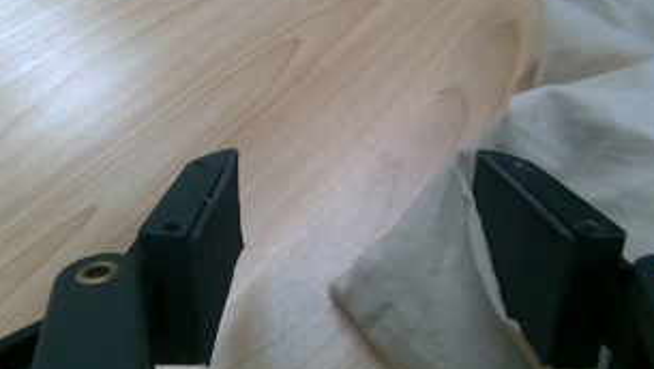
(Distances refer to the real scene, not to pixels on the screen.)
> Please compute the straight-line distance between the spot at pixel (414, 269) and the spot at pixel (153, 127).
10.1cm.
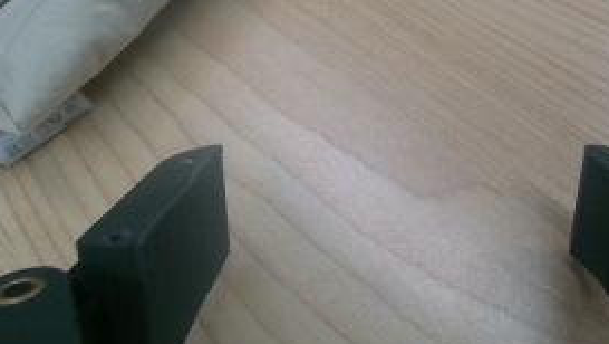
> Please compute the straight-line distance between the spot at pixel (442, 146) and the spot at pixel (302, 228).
3.9cm.
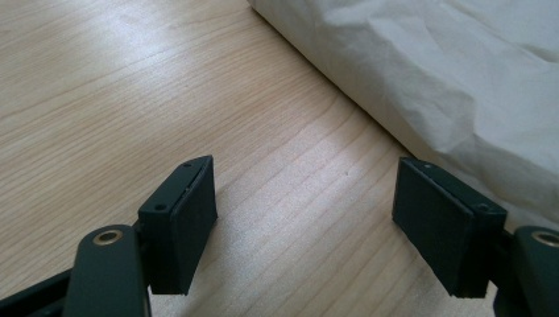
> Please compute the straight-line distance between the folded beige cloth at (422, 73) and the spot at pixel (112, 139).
12.3cm.
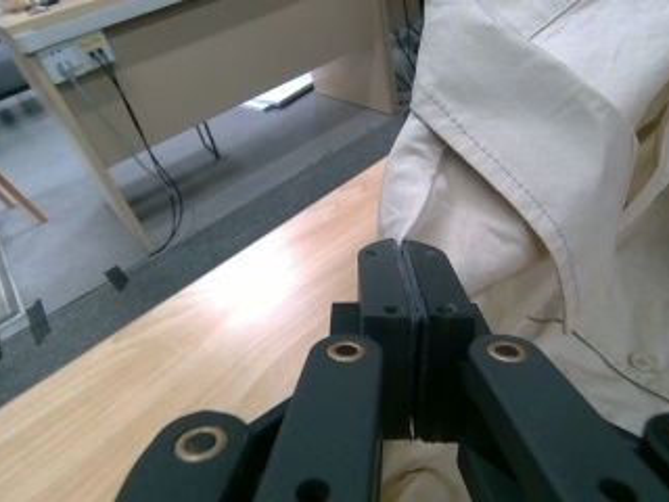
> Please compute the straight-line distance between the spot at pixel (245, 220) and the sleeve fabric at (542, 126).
155.0cm.
